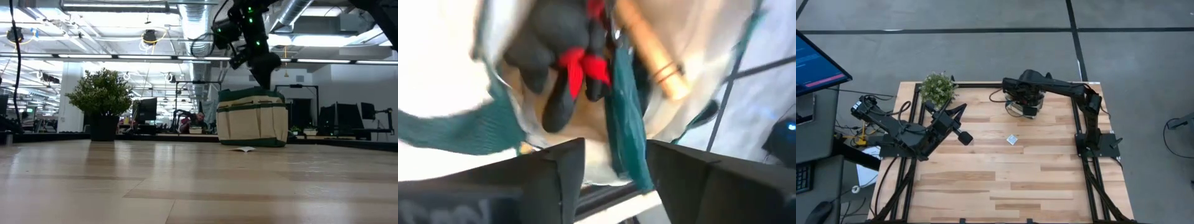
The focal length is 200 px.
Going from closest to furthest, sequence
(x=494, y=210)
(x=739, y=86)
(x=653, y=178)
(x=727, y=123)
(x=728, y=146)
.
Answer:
(x=494, y=210) < (x=653, y=178) < (x=739, y=86) < (x=727, y=123) < (x=728, y=146)

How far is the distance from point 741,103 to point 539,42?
7.266ft

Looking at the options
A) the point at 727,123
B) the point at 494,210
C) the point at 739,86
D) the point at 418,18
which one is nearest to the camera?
the point at 494,210

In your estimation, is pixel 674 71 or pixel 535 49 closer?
pixel 535 49

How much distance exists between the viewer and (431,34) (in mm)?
181

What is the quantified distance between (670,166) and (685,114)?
0.230ft

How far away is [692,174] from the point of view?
69 mm

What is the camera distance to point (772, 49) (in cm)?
163.3

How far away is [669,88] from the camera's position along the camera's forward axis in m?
0.14

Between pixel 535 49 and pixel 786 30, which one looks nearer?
pixel 535 49

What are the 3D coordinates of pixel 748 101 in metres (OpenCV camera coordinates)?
(1.401, -0.107, 1.872)

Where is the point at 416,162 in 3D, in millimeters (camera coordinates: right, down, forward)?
(-205, 57, 228)

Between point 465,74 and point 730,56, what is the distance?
0.764 feet

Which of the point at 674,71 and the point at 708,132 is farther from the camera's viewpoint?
the point at 708,132

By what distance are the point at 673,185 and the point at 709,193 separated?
2.1cm

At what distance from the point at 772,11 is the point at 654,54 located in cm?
188.6

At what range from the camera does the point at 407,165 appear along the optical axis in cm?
22.5

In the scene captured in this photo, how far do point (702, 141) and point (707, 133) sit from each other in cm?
9.5

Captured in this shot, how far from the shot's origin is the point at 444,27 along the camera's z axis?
0.18 m

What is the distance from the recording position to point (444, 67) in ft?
0.65

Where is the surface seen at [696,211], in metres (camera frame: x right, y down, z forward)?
(0.033, 0.033, 0.068)

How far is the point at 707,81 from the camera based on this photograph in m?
0.13

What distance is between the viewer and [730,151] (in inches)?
87.68
